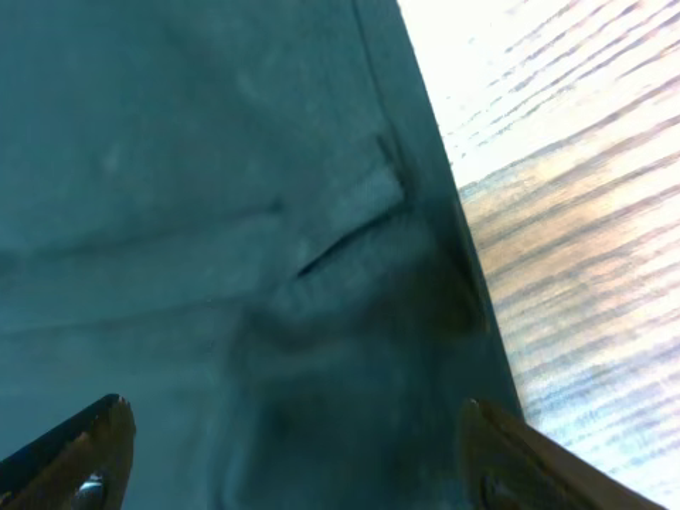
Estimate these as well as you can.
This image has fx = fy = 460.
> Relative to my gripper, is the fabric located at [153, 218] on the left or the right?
For the fabric located at [153, 218], it's left.
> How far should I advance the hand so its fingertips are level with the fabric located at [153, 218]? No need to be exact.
The fabric located at [153, 218] is 0.09 m ahead.
